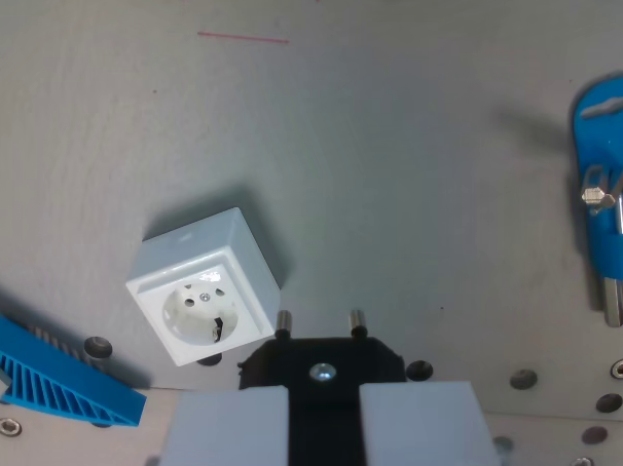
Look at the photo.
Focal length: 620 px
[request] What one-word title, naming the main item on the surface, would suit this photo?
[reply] Socket
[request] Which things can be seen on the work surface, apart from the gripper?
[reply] A white power socket in a box, a blue slotted part, and a blue holder with metal pieces.
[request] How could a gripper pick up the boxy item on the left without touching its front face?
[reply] Grip it by its sides
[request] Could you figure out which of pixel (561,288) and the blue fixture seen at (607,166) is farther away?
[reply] pixel (561,288)
